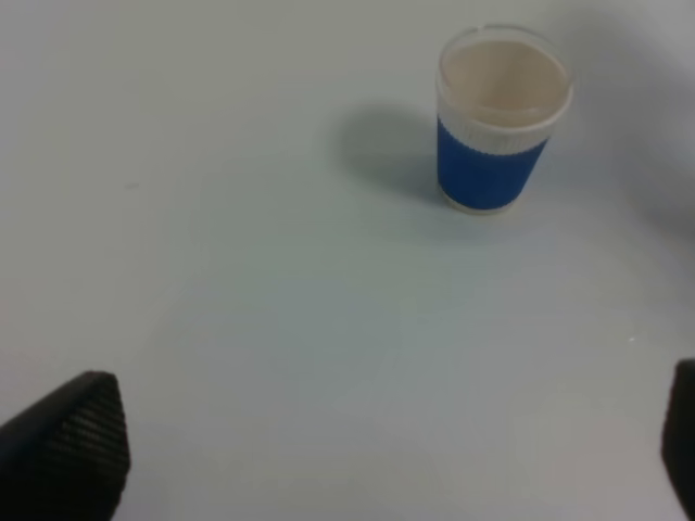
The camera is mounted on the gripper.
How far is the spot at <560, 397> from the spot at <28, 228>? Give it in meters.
About 0.328 meters.
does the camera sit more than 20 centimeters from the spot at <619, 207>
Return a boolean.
True
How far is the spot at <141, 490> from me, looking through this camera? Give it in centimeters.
The depth is 32.8 centimeters.
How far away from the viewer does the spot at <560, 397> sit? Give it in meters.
The depth is 0.349 meters.
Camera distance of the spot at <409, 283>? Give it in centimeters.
Approximately 38.7 centimeters.
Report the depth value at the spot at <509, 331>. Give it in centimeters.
About 37.0 centimeters from the camera.
